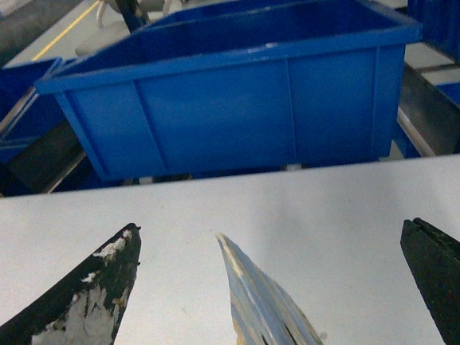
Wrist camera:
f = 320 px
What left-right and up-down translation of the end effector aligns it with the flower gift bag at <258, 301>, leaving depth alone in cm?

0.4 to the left and 4.1 down

